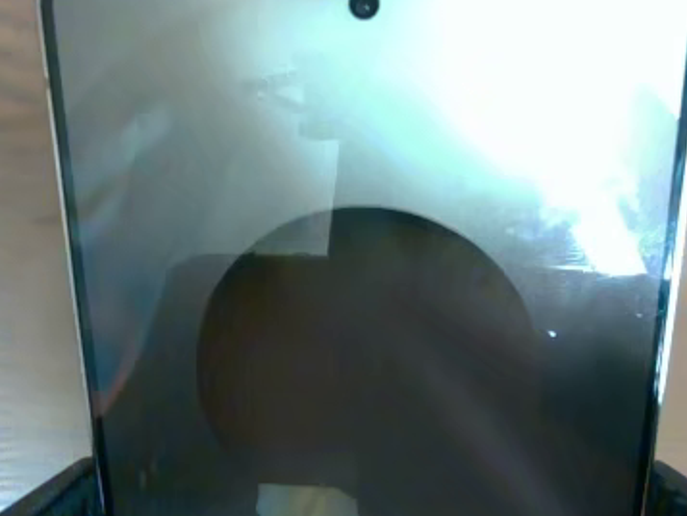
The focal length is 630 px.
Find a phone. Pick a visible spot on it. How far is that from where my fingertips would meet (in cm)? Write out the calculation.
Where the fingertips would meet: pixel (378, 498), depth ≈ 9.5 cm
Phone: pixel (374, 137), depth ≈ 7.7 cm
Ahead = object depth − fingertip depth = 7.7 − 9.5 = -1.8 cm
Right of the fingertips ≈ 0.0 cm
Down from the fingertips ≈ -5.1 cm
Total distance = √(ahead² + right² + down²) = √((-1.8)² + 0.0² + (-5.1)²) = 5.4 cm
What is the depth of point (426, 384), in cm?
8.6
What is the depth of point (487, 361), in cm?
8.5
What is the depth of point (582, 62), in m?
0.07
